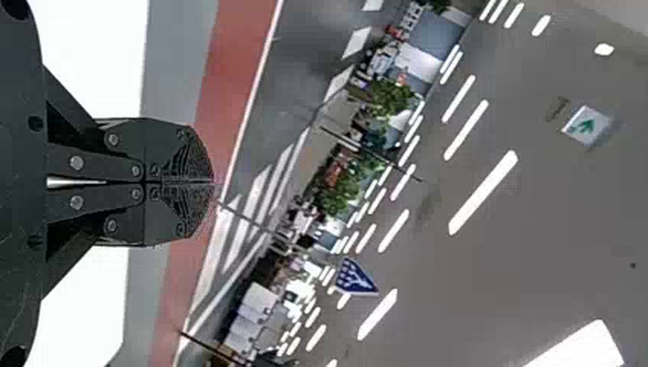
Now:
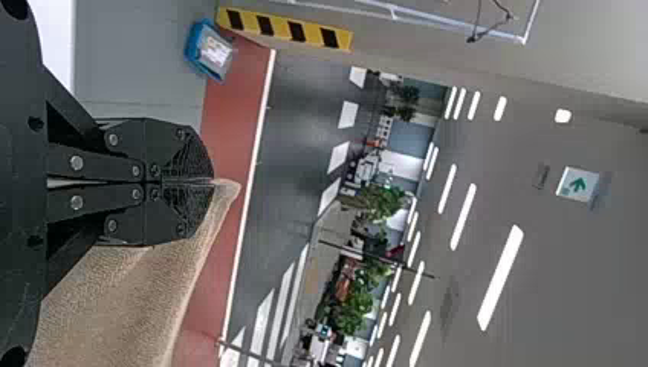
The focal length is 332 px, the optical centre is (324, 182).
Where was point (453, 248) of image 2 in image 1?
[446, 158]
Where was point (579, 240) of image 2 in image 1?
[565, 178]
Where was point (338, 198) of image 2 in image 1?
[346, 87]
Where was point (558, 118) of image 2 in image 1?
[599, 50]
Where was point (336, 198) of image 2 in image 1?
[345, 87]
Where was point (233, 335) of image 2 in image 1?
[229, 199]
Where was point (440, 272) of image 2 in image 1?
[428, 178]
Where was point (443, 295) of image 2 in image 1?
[425, 198]
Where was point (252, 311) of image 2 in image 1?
[249, 182]
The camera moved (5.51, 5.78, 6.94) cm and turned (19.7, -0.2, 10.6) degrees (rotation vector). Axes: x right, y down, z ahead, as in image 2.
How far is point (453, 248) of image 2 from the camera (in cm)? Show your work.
In image 1: (446, 158)
Lens distortion: small
With the camera's turn undone = (446, 158) rotated by (-19.7, 0.2, -10.6) degrees = (454, 251)
Parallax in y = 251 - 248 = 3 px, too small to triangulate
Depth: about 608.5 cm
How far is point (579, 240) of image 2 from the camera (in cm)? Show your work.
In image 1: (565, 178)
Lens distortion: small
With the camera's turn undone = (565, 178) rotated by (-19.7, 0.2, -10.6) degrees = (580, 248)
Parallax in y = 248 - 240 = 8 px, too small to triangulate
Depth: about 250.6 cm
